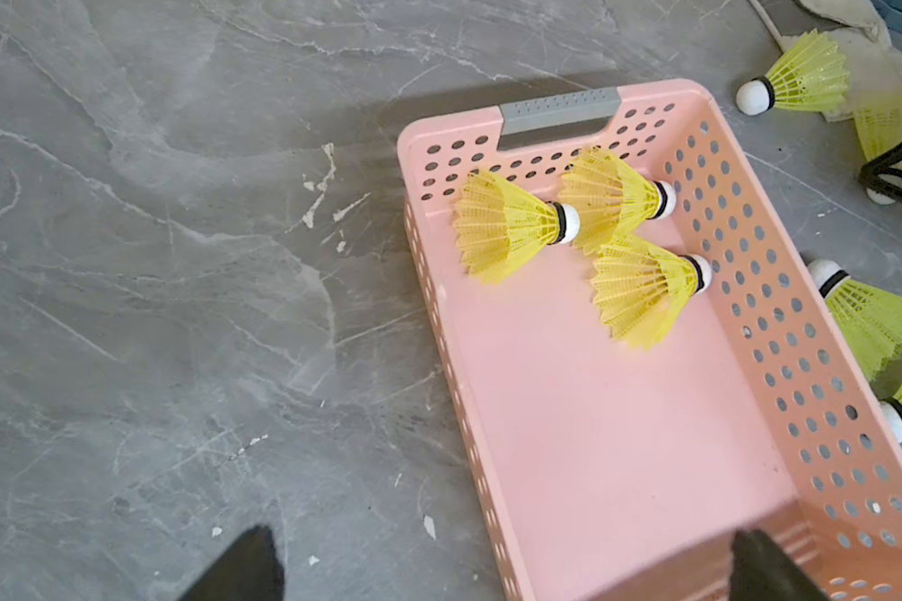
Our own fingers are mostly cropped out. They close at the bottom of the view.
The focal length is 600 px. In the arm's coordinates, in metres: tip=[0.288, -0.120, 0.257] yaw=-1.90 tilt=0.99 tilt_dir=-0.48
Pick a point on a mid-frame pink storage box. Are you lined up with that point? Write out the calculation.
Mid-frame pink storage box: pixel (629, 454)
Going straight down, the gripper lands at: (386, 574)
Error right in the image ≈ 0.139 m
Error up in the image ≈ 0.059 m
Image right, in the arm's axes = (cos(yaw), sin(yaw)) = (cos(-1.90), sin(-1.90)) = (-0.323, -0.946)
Image up, in the arm's axes = (-sin(yaw), cos(yaw)) = (0.946, -0.323)
Move = error right × image right + error up × image up = 0.139 × (-0.323, -0.946) + 0.059 × (0.946, -0.323) = (0.011, -0.151) m
New position = tip + move = (0.288, -0.120) + (0.011, -0.151) = (0.299, -0.271) m
Length of the move = √(0.011² + (-0.151)²) = 0.151 m
Lined up (within 0.02 m)? 0.151 ≥ 0.02, so no
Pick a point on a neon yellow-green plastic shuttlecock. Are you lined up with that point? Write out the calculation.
Neon yellow-green plastic shuttlecock: pixel (647, 278)
Going straight down, the gripper lands at: (386, 574)
Error right in the image ≈ 0.148 m
Error up in the image ≈ 0.152 m
Image right, in the arm's axes = (cos(yaw), sin(yaw)) = (cos(-1.90), sin(-1.90)) = (-0.323, -0.946)
Image up, in the arm's axes = (-sin(yaw), cos(yaw)) = (0.946, -0.323)
Move = error right × image right + error up × image up = 0.148 × (-0.323, -0.946) + 0.152 × (0.946, -0.323) = (0.096, -0.189) m
New position = tip + move = (0.288, -0.120) + (0.096, -0.189) = (0.384, -0.309) m
Length of the move = √(0.096² + (-0.189)²) = 0.212 m
Lined up (within 0.02 m)? 0.212 ≥ 0.02, so no
